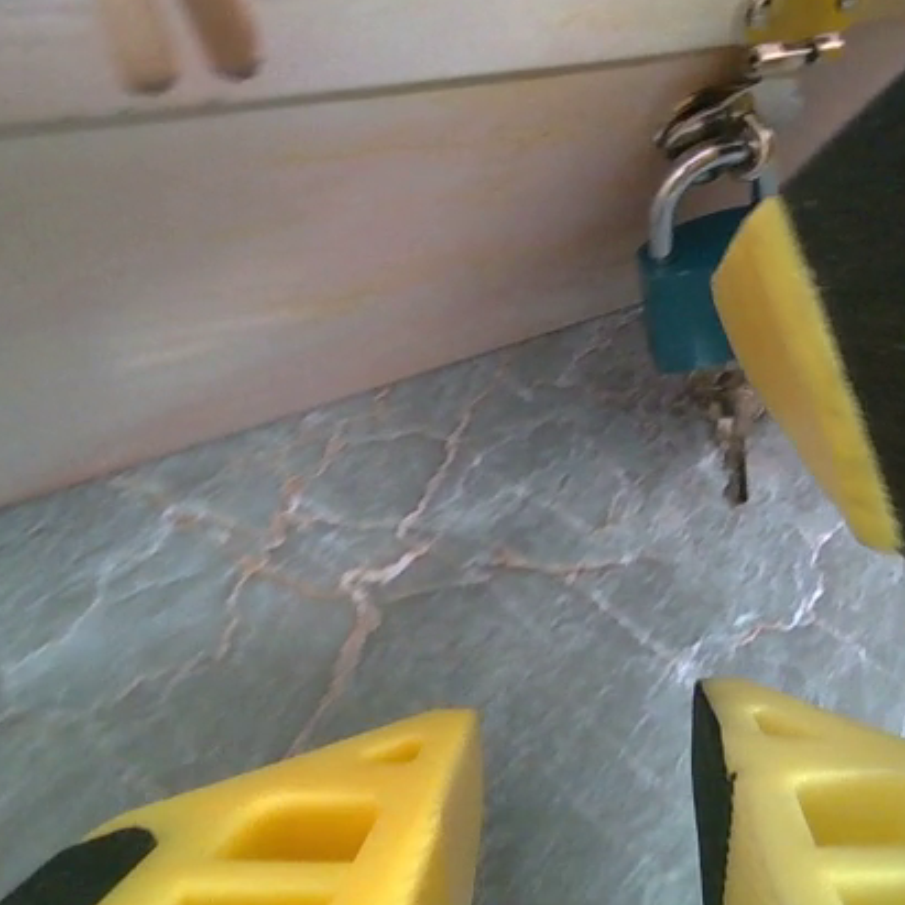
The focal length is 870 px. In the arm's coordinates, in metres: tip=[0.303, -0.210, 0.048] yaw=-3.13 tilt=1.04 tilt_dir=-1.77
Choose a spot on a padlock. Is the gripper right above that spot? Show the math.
Padlock: pixel (681, 256)
Going straight down, the gripper lands at: (505, 779)
Offset right in the picture ≈ 0.015 m
Offset up in the picture ≈ 0.068 m
Picture right, in the arm's axes = (cos(yaw), sin(yaw)) = (cos(-3.13), sin(-3.13)) = (-1.000, -0.012)
Picture up, in the arm's axes = (-sin(yaw), cos(yaw)) = (0.012, -1.000)
Move = offset right · picture right + offset up · picture up = 0.015 · (-1.000, -0.012) + 0.068 · (0.012, -1.000) = (-0.014, -0.068) m
Target = tip + move = (0.303, -0.210) + (-0.014, -0.068) = (0.289, -0.278) m
Length of the move = √((-0.014)² + (-0.068)²) = 0.069 m
Lined up (within 0.02 m)? 0.069 ≥ 0.02, so no
